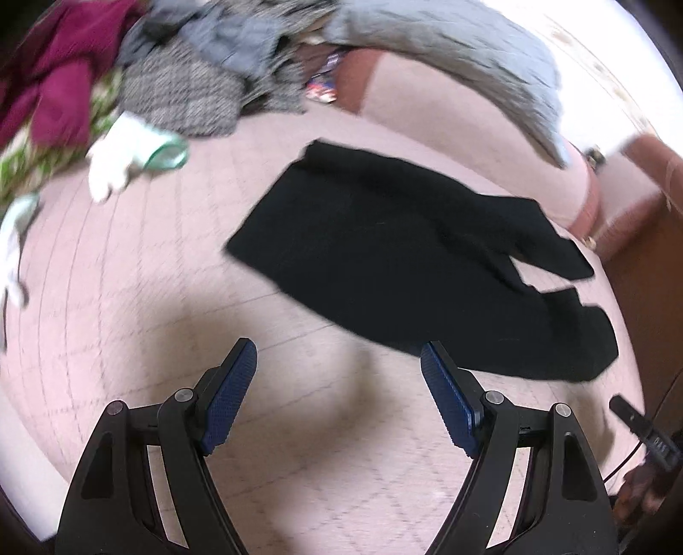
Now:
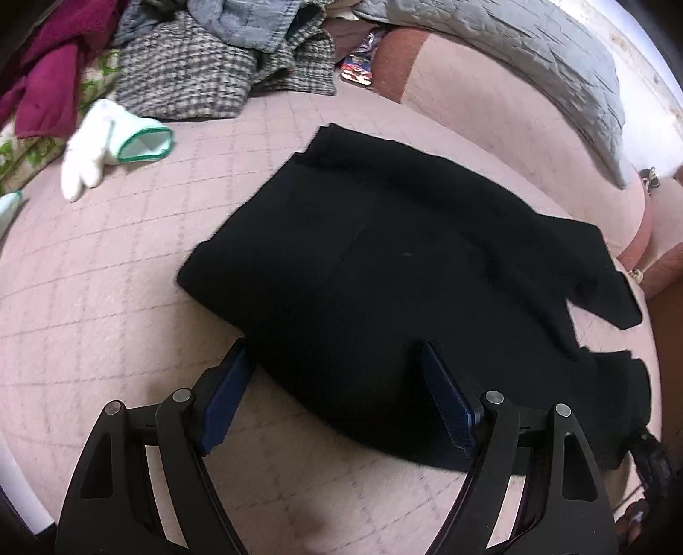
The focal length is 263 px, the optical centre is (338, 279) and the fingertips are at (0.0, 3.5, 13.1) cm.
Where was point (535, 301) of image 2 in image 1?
[490, 262]
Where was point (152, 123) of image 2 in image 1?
[175, 136]
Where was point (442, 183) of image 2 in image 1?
[401, 176]
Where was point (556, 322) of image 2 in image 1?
[507, 275]
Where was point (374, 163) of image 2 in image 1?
[349, 167]
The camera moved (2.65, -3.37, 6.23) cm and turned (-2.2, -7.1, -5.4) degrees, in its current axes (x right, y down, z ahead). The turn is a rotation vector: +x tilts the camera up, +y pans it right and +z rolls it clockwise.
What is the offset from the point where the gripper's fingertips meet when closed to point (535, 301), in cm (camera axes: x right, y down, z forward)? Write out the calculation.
Match in image 1: (490, 262)
Lens distortion: too large to triangulate
Depth by eye ≈ 15.9 cm
Right of the camera ≈ 15.1 cm
Down from the camera ≈ 1.6 cm
From the fingertips = (right, down, depth) − fingertips = (15.1, 1.6, 15.9) − (0.0, 3.5, 13.1) = (15.1, -1.9, 2.8) cm
Between the fingers? no
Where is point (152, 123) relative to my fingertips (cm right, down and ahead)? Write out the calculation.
Match in image 1: (175, 136)
Lens distortion: too large to triangulate
Depth by eye ≈ 15.1 cm
Right of the camera ≈ -15.8 cm
Down from the camera ≈ -13.2 cm
From the fingertips = (right, down, depth) − fingertips = (-15.8, -13.2, 15.1) − (0.0, 3.5, 13.1) = (-15.8, -16.7, 2.0) cm
Between the fingers? no
